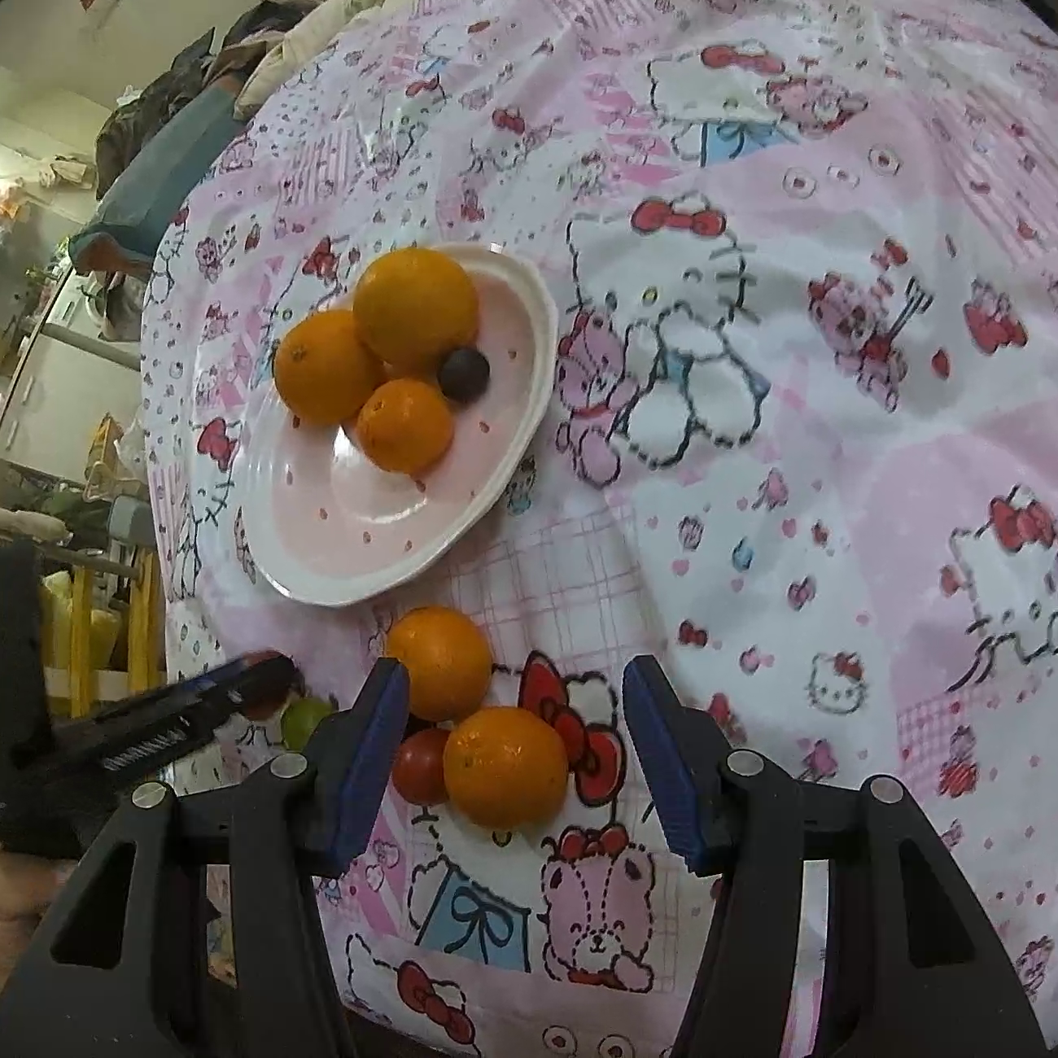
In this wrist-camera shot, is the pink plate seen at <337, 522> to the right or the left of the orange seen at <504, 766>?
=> Left
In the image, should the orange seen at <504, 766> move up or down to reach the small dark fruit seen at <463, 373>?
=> Up
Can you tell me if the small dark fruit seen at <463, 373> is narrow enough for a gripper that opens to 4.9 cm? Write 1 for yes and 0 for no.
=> 1
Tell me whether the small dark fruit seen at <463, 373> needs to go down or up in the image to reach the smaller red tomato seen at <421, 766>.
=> Down
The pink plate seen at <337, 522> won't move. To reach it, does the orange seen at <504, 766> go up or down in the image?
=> Up
